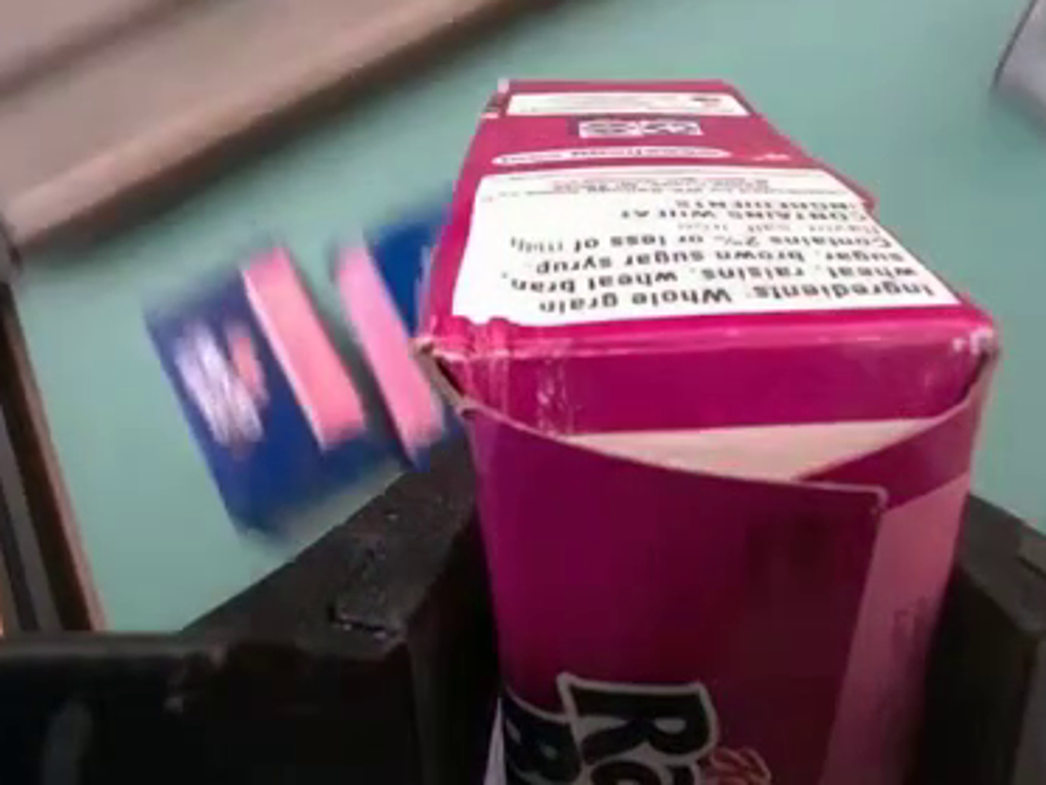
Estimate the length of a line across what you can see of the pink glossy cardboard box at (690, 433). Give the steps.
Actual size: about 3.4 cm
Edge pixels: (470, 433), (977, 433)
Apparent size = 977 - 470 = 507 px
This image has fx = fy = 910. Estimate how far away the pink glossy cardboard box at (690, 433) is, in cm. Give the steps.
Depth = focal length * actual size / apparent size = 910 * 3.4 / 507 = 6.1 cm
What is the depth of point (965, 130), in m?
0.406
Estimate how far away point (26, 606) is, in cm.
34.1
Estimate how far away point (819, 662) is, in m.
0.063
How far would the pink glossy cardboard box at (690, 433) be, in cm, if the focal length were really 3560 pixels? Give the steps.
Depth = focal length * actual size / apparent size = 3560 * 3.4 / 507 = 23.9 cm
